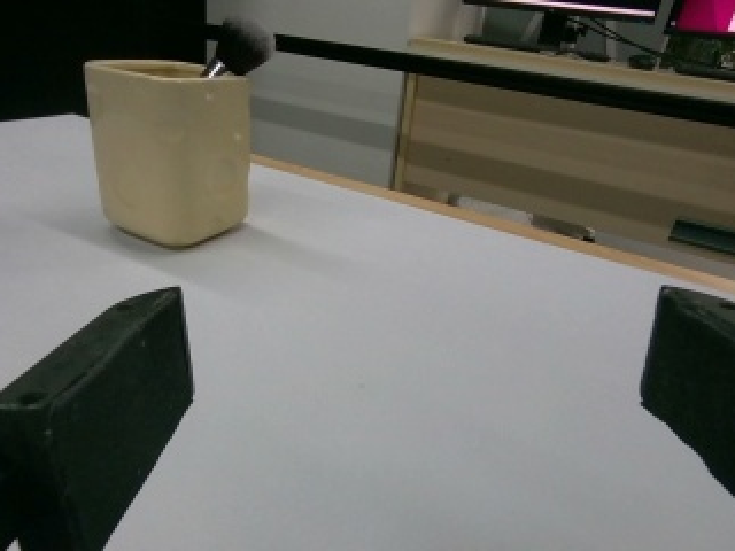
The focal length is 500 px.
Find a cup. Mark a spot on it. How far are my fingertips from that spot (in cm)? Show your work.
Where the fingertips would meet: pixel (412, 304), depth ≈ 11.2 cm
Cup: pixel (171, 150), depth ≈ 30.1 cm
Ahead = object depth − fingertip depth = 30.1 − 11.2 = 18.9 cm
Right of the fingertips ≈ -13.1 cm
Down from the fingertips ≈ -8.2 cm
Total distance = √(ahead² + right² + down²) = √(18.9² + (-13.1)² + (-8.2)²) = 24.4 cm
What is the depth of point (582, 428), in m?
0.222
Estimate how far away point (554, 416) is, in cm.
22.7
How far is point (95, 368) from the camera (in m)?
0.062
